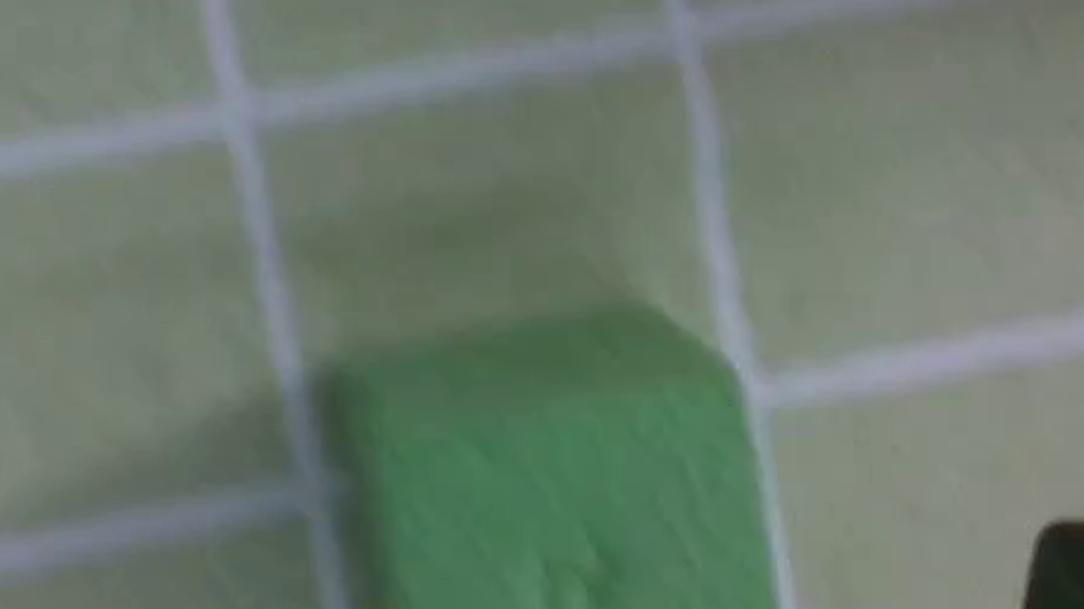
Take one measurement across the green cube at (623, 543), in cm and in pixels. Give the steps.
Actual size ≈ 3.6 cm
Edges: (370, 595), (762, 515)
Apparent size = √((762 - 370)² + (595 - 515)²) = 400 px
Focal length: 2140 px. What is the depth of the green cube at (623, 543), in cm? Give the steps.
Distance = focal length × actual size / apparent size = 2140 × 3.6 / 400 = 19.3 cm
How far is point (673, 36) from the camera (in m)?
0.22
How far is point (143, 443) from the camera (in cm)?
22.2
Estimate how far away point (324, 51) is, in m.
0.22
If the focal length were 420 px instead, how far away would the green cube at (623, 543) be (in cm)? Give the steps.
Distance = focal length × actual size / apparent size = 420 × 3.6 / 400 = 3.8 cm
